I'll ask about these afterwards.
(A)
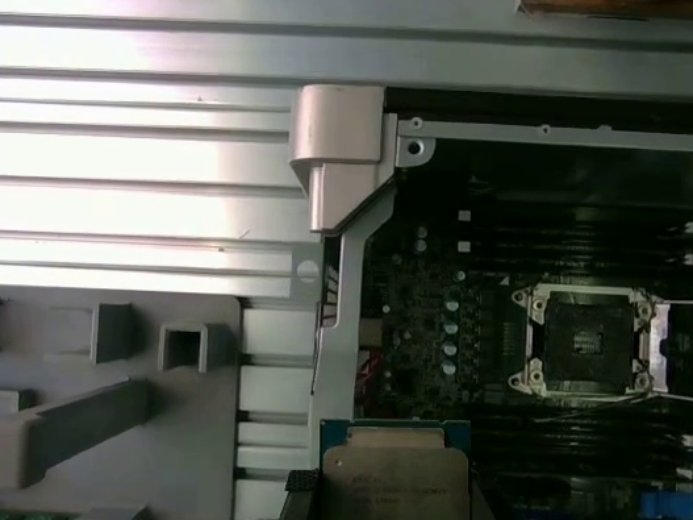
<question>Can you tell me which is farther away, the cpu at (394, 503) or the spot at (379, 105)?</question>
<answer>the spot at (379, 105)</answer>
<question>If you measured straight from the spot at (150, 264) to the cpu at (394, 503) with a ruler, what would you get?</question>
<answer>approximately 286 millimetres</answer>
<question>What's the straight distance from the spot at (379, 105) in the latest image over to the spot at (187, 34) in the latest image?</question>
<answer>approximately 253 millimetres</answer>
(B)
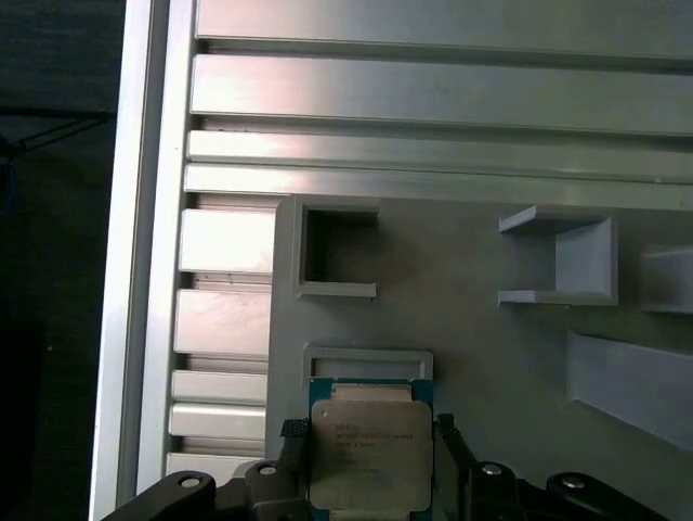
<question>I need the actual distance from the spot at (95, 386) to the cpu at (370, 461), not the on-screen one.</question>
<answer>approximately 1125 millimetres</answer>
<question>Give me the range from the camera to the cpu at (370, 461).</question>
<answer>approximately 148 millimetres</answer>
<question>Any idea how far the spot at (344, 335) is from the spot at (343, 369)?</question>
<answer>approximately 17 millimetres</answer>
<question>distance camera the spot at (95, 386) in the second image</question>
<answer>approximately 1054 millimetres</answer>
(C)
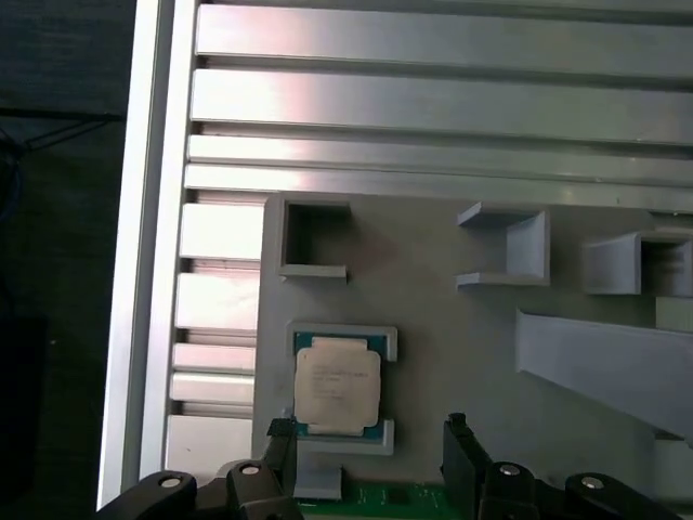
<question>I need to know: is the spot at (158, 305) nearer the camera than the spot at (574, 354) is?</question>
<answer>no</answer>
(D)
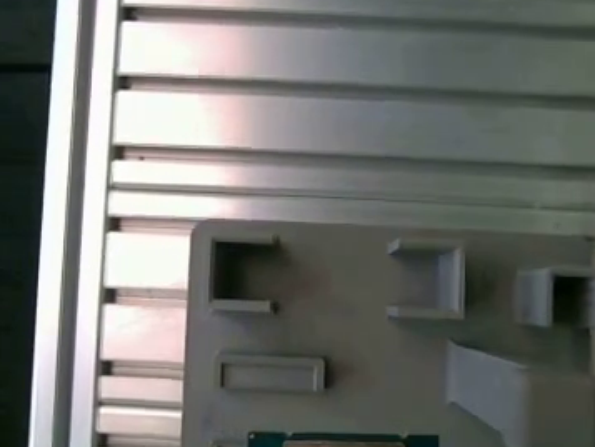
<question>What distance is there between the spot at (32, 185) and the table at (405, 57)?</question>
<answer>approximately 1037 millimetres</answer>
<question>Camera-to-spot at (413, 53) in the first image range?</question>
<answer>approximately 384 millimetres</answer>
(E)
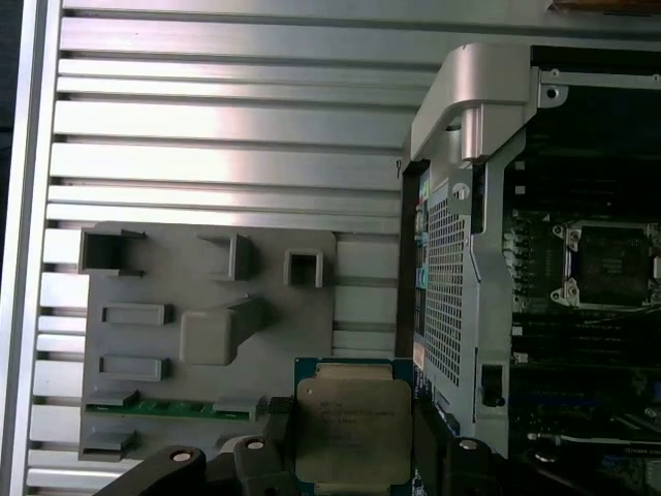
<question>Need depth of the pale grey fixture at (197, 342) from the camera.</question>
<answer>approximately 221 millimetres</answer>
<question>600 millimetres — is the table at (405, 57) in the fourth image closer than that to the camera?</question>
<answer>yes</answer>
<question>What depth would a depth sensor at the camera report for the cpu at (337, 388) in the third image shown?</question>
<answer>approximately 217 millimetres</answer>
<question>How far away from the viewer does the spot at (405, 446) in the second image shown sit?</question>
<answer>approximately 148 millimetres</answer>
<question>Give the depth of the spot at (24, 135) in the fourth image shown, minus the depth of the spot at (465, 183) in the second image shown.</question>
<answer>1046 millimetres</answer>
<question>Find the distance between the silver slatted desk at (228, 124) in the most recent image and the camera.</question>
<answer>approximately 376 millimetres</answer>
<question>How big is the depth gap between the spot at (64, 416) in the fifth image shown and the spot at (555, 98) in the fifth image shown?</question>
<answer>approximately 161 millimetres</answer>
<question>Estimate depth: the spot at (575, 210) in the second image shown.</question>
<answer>approximately 168 millimetres</answer>
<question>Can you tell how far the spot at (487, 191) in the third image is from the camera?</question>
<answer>approximately 246 millimetres</answer>
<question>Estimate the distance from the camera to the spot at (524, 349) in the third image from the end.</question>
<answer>approximately 227 millimetres</answer>
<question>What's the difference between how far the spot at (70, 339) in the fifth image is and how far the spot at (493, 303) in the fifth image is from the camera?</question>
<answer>approximately 172 millimetres</answer>
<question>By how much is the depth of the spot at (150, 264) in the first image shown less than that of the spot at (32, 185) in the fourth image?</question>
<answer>872 millimetres</answer>
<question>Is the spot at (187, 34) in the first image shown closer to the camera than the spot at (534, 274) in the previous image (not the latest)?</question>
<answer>no</answer>
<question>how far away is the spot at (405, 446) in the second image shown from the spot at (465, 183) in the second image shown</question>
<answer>approximately 129 millimetres</answer>
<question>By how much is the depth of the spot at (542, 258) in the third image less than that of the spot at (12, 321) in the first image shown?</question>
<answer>175 millimetres</answer>
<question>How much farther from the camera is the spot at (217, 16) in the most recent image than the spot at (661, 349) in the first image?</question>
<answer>58 millimetres</answer>
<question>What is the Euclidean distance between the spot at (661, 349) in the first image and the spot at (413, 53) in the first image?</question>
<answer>approximately 264 millimetres</answer>
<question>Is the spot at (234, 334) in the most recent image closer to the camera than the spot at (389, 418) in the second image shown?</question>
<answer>no</answer>
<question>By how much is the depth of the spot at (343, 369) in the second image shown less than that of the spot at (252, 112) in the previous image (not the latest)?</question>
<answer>183 millimetres</answer>
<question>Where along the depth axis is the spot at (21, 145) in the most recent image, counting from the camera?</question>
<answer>approximately 376 millimetres</answer>
